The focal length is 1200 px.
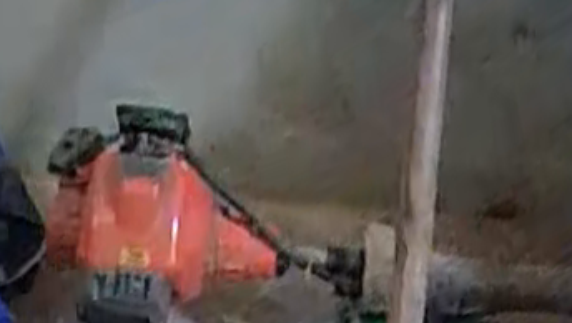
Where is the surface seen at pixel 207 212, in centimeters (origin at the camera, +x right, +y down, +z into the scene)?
(-8.4, 5.4, 127.6)

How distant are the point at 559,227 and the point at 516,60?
258mm

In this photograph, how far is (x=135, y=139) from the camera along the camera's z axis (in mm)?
1265

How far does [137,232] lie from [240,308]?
0.620 ft

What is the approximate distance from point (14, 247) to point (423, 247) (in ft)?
1.68

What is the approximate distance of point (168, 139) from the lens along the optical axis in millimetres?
1260

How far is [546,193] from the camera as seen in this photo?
1670 millimetres

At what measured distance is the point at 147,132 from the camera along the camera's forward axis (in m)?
1.25

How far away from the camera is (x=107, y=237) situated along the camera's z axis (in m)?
1.22

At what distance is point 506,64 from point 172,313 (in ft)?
1.91

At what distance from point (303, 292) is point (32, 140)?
37.4 centimetres

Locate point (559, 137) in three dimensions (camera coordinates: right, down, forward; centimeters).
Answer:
(37.2, -3.2, 164.4)

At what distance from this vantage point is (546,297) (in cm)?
141.1

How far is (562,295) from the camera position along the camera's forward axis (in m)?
1.42

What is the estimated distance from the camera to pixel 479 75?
157.4cm

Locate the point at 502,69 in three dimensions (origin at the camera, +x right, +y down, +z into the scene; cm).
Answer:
(28.4, -12.0, 158.7)

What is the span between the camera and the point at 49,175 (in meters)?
1.33

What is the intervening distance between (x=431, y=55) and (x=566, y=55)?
0.47m
